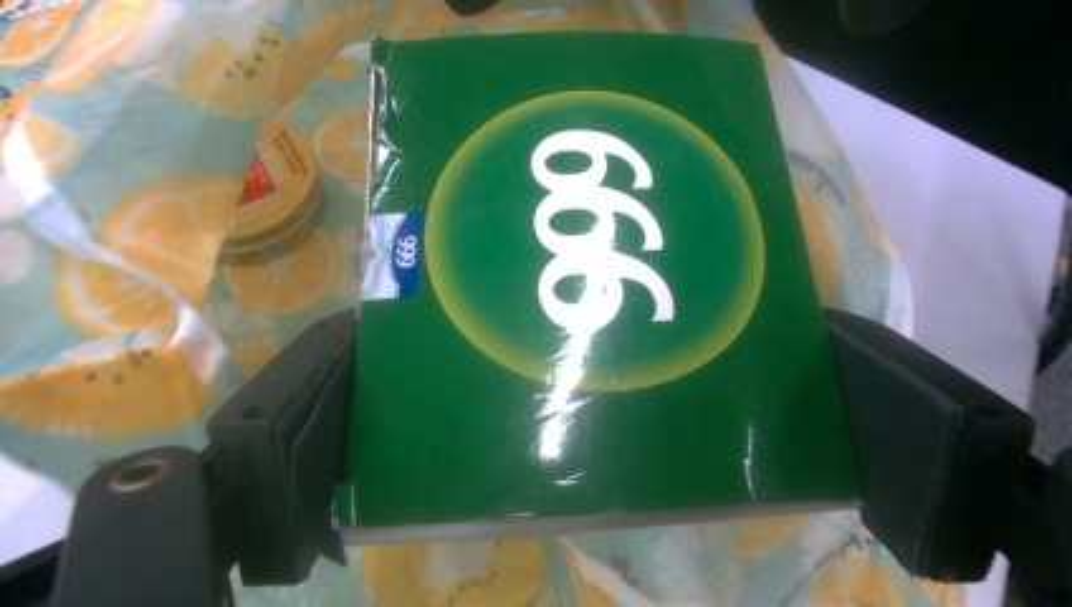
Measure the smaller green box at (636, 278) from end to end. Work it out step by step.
Real size ≈ 6.5 cm
Endpoints: (365, 291), (807, 271)
Size in the image = √((807 - 365)² + (291 - 271)²) = 442 px
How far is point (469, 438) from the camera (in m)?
0.069
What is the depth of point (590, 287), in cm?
7.7
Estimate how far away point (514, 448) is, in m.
0.069
